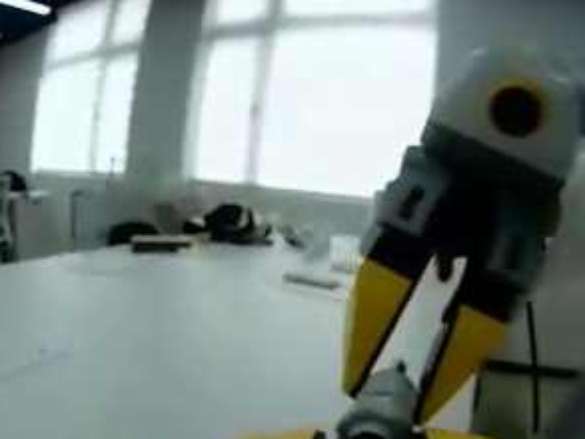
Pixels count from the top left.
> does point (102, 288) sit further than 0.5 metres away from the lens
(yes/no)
Yes
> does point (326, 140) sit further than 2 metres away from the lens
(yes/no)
Yes
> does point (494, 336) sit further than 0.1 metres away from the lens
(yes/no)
Yes
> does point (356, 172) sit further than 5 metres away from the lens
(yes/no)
No
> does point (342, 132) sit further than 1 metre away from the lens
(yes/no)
Yes
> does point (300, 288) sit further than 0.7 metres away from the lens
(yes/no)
Yes
